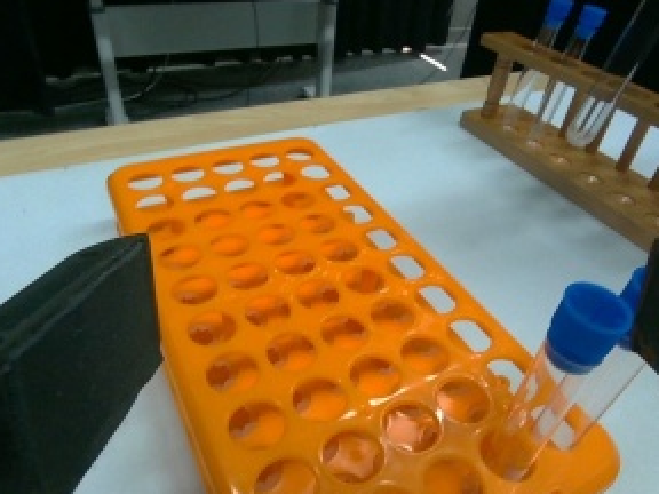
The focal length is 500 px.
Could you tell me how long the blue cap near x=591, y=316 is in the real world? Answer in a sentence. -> At full length, the blue cap near x=591, y=316 measures close to 22 mm.
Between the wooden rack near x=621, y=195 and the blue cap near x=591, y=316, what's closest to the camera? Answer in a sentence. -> Comparing the wooden rack near x=621, y=195 and the blue cap near x=591, y=316, the smaller distance from the camera belongs to the blue cap.
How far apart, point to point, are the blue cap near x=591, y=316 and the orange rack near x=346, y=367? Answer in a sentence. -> The segment joining the blue cap near x=591, y=316 and the orange rack near x=346, y=367 has a length of 90 mm.
